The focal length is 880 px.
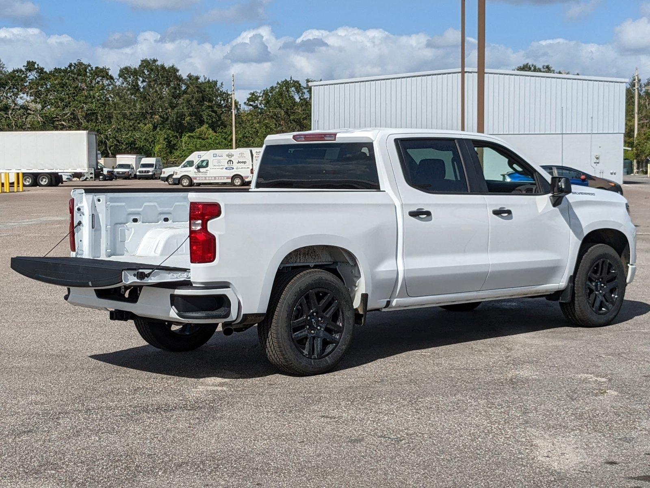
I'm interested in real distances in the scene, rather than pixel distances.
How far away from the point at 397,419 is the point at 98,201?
306cm

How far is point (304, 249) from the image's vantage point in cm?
677

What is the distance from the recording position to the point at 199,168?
54625 mm

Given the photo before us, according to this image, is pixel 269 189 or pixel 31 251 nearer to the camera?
pixel 269 189

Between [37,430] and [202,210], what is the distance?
1.77 metres

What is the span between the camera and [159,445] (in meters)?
5.02

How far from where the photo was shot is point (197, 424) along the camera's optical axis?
546cm

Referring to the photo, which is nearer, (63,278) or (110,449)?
(110,449)

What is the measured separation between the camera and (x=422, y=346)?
26.1 feet

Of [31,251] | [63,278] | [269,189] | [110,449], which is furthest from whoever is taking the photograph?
[31,251]

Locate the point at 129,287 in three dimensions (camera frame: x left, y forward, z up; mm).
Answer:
(1431, 6418, -320)

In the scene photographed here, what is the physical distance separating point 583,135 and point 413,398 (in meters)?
47.7

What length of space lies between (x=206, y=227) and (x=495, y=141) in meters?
3.37

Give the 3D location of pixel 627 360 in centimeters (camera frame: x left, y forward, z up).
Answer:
(-249, 720, -96)

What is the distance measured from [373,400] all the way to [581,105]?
1891 inches

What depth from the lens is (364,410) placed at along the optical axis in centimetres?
574

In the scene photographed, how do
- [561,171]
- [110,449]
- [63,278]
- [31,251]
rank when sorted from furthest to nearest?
[561,171] > [31,251] > [63,278] > [110,449]

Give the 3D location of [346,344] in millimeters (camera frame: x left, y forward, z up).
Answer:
(-170, 6836, -785)

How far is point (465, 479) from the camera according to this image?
14.6 ft

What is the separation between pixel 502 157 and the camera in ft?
27.5

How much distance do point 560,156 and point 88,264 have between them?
4934 centimetres

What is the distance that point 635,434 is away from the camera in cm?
522
